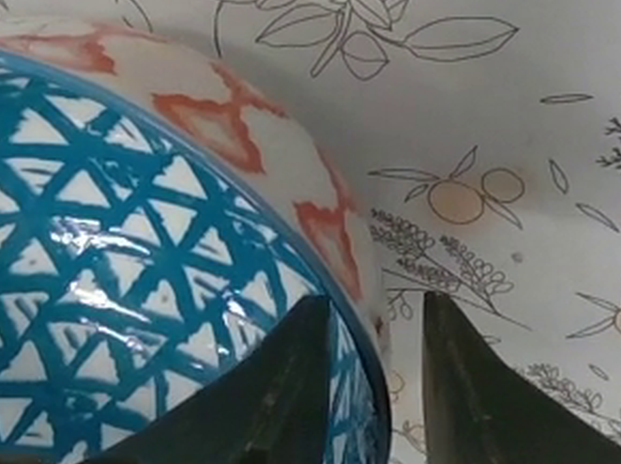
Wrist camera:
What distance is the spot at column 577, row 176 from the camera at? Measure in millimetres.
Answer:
The camera is 157 millimetres from the spot at column 577, row 176.
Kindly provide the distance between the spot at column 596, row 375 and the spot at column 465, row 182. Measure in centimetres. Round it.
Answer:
Somewhere around 6 centimetres.
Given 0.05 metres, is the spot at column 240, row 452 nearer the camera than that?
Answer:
No.
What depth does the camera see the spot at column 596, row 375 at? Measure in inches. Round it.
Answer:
7 inches from the camera.
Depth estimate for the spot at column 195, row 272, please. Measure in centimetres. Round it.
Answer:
That's 20 centimetres.
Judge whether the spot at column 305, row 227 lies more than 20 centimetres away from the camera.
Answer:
No.
